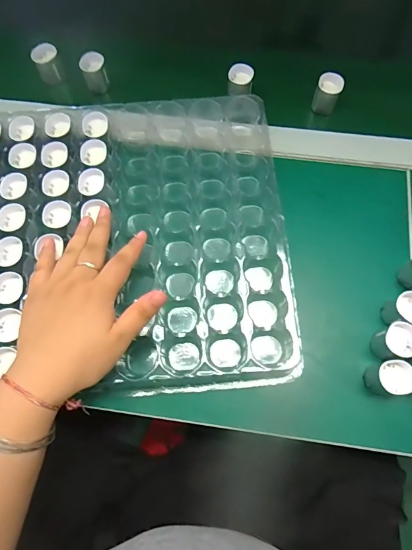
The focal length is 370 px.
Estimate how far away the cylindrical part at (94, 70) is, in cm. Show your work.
Edges: (89, 51), (97, 94)
Physical size ≈ 5.4 cm
Size in the image = √((97 - 89)² + (94 - 51)²) = 44 px
Depth = focal length · physical size / size in the image = 370 · 5.4 / 44 = 45.4 cm
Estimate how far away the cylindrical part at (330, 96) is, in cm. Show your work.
Edges: (334, 72), (321, 115)
Physical size ≈ 5.4 cm
Size in the image = √((334 - 321)² + (115 - 72)²) = 45 px
Depth = focal length · physical size / size in the image = 370 · 5.4 / 45 = 44.4 cm
